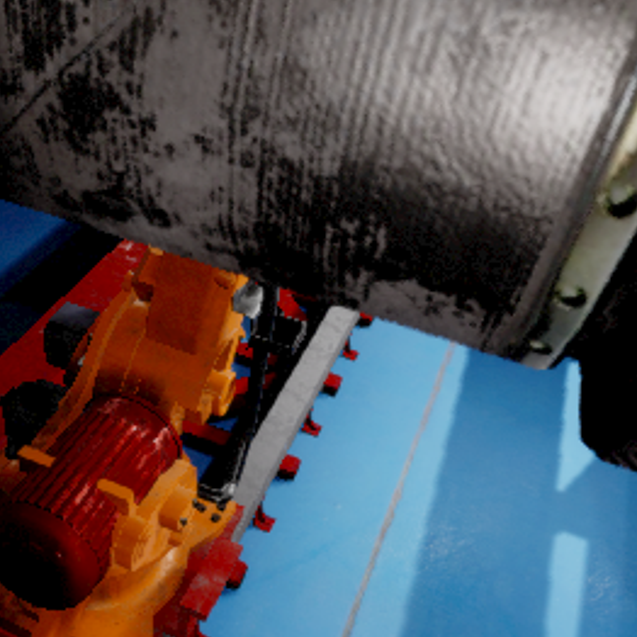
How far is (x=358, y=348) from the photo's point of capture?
442cm

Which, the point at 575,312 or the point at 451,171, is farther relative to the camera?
the point at 575,312

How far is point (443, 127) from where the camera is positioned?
528 mm

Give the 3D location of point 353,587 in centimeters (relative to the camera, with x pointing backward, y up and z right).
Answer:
(-315, -111, 13)

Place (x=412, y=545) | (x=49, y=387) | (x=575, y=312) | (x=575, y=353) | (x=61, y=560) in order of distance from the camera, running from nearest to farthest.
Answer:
(x=575, y=312) → (x=575, y=353) → (x=61, y=560) → (x=49, y=387) → (x=412, y=545)

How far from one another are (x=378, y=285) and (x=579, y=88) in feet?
0.67

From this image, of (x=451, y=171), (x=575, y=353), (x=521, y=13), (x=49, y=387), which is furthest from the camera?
(x=49, y=387)

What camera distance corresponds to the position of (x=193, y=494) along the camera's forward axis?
1.98 metres

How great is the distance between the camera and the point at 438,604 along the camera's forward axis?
3.16m

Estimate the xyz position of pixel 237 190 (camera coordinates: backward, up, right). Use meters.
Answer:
(-0.60, 0.09, -0.07)

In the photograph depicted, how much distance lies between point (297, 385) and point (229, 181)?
2932 millimetres

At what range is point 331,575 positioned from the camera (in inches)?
125

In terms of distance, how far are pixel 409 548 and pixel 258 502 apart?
750mm

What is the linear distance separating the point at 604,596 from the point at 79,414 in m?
2.39

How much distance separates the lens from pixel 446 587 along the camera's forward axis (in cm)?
324

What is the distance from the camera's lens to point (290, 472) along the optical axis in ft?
11.5

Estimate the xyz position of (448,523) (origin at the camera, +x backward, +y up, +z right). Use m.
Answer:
(-3.52, -0.93, 0.56)

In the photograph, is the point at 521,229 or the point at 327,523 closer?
the point at 521,229

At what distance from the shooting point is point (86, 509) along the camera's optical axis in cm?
175

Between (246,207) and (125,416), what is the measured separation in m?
1.49

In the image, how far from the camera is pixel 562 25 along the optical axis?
49 centimetres

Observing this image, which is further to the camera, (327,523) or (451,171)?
(327,523)

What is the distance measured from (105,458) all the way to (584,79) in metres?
1.60
